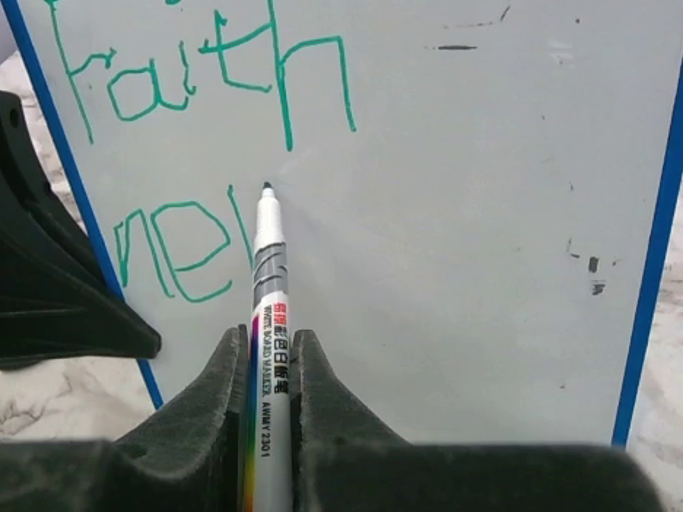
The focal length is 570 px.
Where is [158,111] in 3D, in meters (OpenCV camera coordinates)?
(-0.063, -0.050, 0.193)

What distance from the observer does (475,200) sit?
0.19 meters

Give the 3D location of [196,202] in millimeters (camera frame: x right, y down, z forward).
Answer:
(-54, -20, 210)

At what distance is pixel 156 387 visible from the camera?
0.866ft

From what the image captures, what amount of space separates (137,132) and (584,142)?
147mm

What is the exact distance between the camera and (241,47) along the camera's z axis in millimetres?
179

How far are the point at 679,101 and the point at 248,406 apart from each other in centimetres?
14.8

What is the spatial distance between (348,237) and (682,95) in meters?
0.11

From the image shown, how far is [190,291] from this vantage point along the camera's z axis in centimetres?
23.3

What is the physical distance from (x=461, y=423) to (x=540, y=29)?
160mm

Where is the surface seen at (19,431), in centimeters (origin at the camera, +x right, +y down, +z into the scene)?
(-23.0, 12.5, 38.9)

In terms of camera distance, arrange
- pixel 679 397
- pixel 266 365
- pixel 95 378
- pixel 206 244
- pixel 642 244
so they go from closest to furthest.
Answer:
pixel 266 365 < pixel 642 244 < pixel 206 244 < pixel 679 397 < pixel 95 378

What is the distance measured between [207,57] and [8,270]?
0.12 m

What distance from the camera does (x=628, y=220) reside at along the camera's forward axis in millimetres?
190

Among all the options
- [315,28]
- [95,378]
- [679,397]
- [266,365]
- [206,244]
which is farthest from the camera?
[95,378]

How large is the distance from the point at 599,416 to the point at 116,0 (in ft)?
0.77

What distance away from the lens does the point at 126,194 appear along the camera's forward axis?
0.696 ft

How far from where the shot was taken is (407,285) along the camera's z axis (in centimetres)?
21.6

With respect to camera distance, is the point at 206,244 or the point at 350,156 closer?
the point at 350,156

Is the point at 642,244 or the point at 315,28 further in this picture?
the point at 642,244

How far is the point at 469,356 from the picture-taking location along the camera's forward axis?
0.23 m

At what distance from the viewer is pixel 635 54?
164 mm

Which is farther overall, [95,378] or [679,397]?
[95,378]
